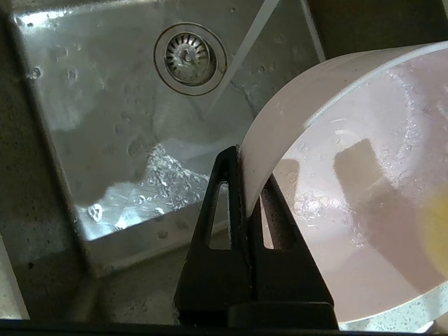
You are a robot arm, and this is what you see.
Operator: How far from the camera would you say the drain at pixel (190,59) is?
Robot: about 49 centimeters
Operator: What depth would a depth sensor at the camera report for the pale pink bowl at pixel (376,201)?
Robot: about 19 centimeters
Operator: Which is the far one, the spot at (12,268) or the spot at (109,134)?
Robot: the spot at (109,134)
Operator: In terms of distance to the camera, which is greater: the steel sink at pixel (96,140) or the spot at (34,211)?
Robot: the steel sink at pixel (96,140)
Operator: Let me know the depth of the spot at (370,160).
Robot: about 19 centimeters
Operator: Which sits further from the lens, the spot at (384,90) or the spot at (216,49)?
Robot: the spot at (216,49)
Operator: How far from the camera would you say the spot at (100,69) is?
Robot: about 44 centimeters
Operator: Find the distance between the steel sink at pixel (96,140) and the pale pink bowl at pixel (376,201).
Robot: about 38 centimeters
